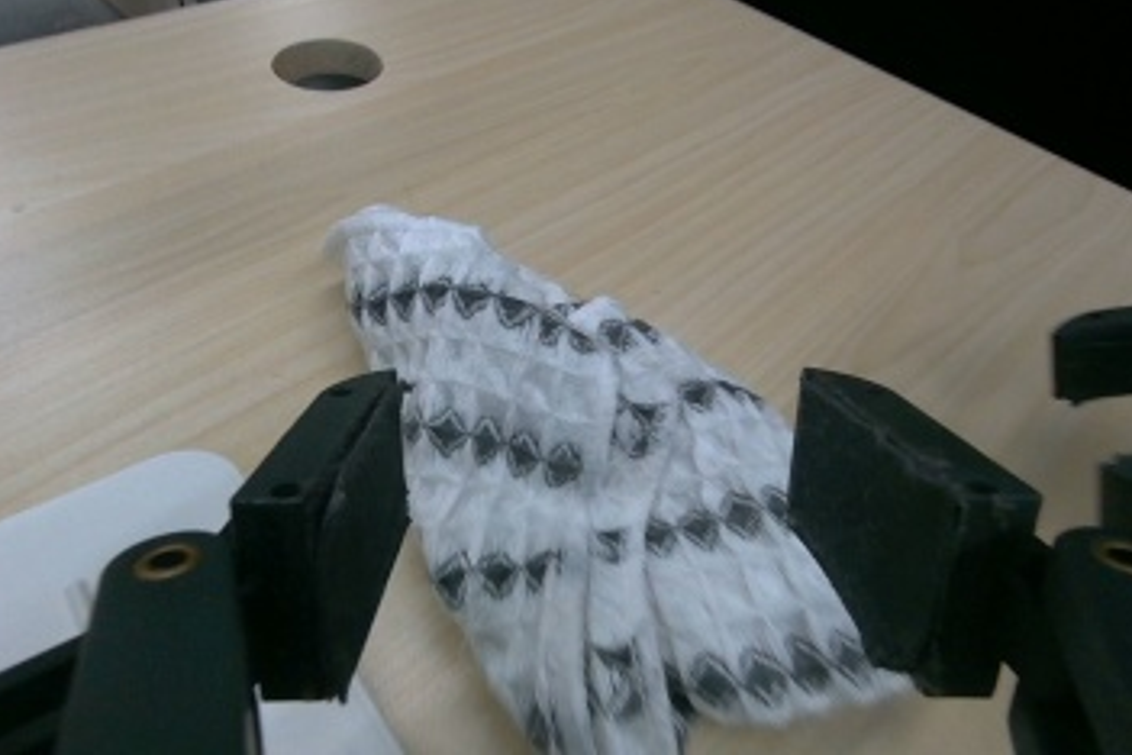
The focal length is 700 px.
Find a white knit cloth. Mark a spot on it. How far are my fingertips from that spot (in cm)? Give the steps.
Where the fingertips would meet: at (604, 415), depth ~ 11.4 cm
White knit cloth: at (633, 585), depth ~ 14.6 cm
Forward = object depth - fingertip depth = 14.6 - 11.4 = 3.2 cm
Right of the fingertips ~ 0.9 cm
Down from the fingertips ~ 3.8 cm
Straight-line distance = sqrt(forward**2 + right**2 + down**2) = sqrt(3.2**2 + 0.9**2 + 3.8**2) = 5.0 cm
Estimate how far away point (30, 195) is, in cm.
24.4
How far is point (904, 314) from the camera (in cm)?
25.8
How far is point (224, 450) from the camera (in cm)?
18.8
